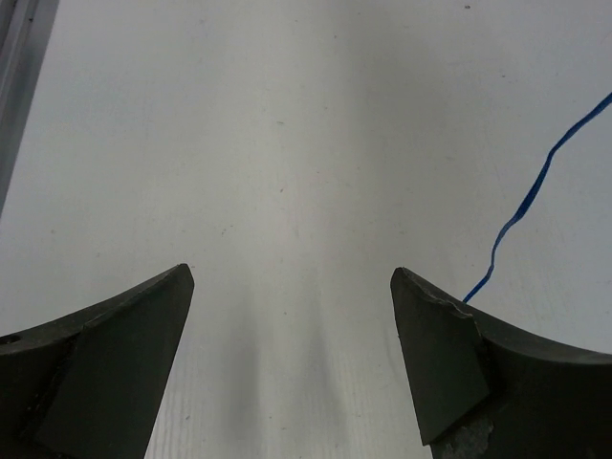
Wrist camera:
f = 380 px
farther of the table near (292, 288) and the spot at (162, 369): The table near (292, 288).
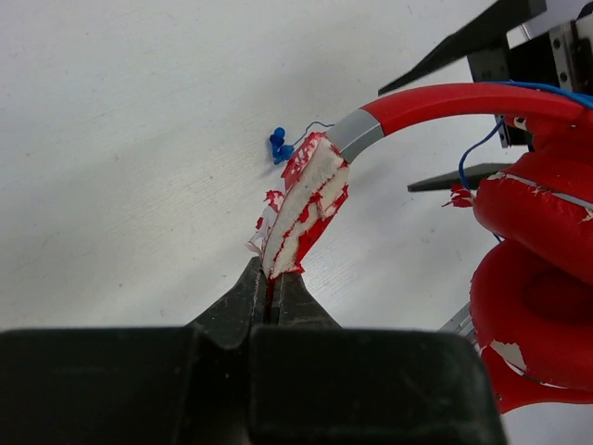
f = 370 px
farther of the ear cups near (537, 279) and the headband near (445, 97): The ear cups.
